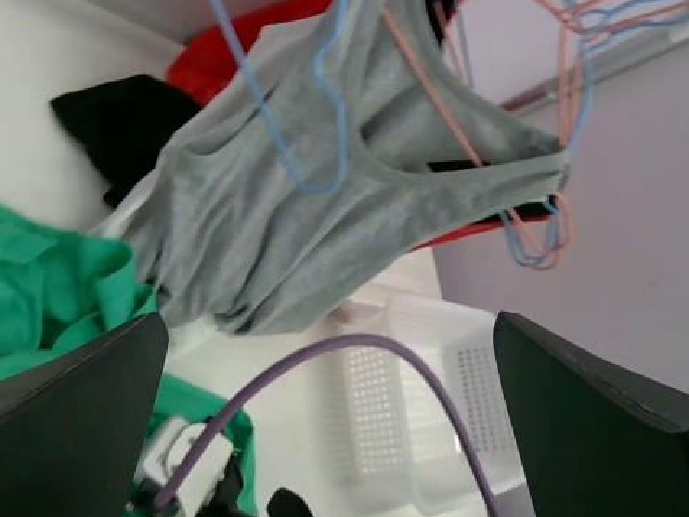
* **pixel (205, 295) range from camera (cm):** 53.7
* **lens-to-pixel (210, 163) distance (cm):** 47.9
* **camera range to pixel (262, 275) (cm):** 54.9
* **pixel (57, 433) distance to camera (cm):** 9.2
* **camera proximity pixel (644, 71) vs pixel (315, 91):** pixel (315, 91)
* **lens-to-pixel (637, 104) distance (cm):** 94.5
